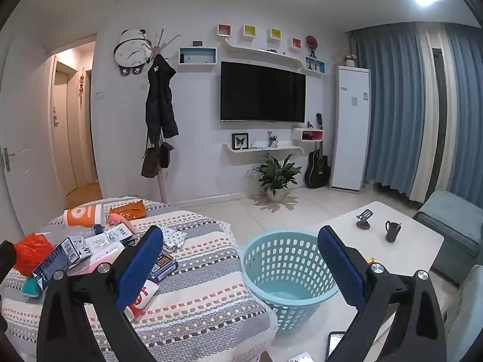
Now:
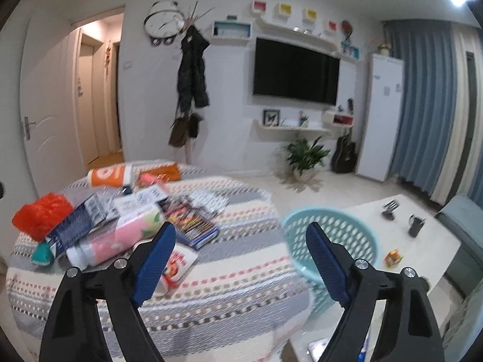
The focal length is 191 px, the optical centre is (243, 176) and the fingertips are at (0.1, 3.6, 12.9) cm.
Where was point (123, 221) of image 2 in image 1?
[94, 258]
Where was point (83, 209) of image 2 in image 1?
[60, 249]
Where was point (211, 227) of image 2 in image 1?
[170, 260]
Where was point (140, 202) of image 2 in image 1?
[109, 240]
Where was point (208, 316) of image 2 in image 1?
[170, 338]
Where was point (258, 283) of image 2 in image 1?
[213, 308]
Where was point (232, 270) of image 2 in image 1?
[189, 298]
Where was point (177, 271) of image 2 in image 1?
[141, 301]
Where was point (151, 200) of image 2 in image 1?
[119, 238]
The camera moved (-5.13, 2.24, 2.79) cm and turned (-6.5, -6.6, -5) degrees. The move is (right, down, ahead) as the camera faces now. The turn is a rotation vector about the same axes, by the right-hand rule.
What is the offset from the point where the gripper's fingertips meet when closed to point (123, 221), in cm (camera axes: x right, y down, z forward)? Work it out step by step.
In image 1: (94, 258)
Lens distortion: too large to triangulate
Depth ≈ 22.7 cm
Right of the camera ≈ -17.2 cm
Down from the camera ≈ 6.4 cm
From the fingertips = (right, down, depth) - fingertips = (-17.2, 6.4, 22.7) - (0.1, 3.6, 12.9) = (-17.3, 2.8, 9.8) cm
Between the fingers? no
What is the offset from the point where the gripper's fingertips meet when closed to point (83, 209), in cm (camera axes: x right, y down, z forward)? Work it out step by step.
In image 1: (60, 249)
Lens distortion: too large to triangulate
Depth ≈ 17.7 cm
Right of the camera ≈ -20.5 cm
Down from the camera ≈ 4.2 cm
From the fingertips = (right, down, depth) - fingertips = (-20.5, 4.2, 17.7) - (0.1, 3.6, 12.9) = (-20.6, 0.6, 4.8) cm
Between the fingers? no
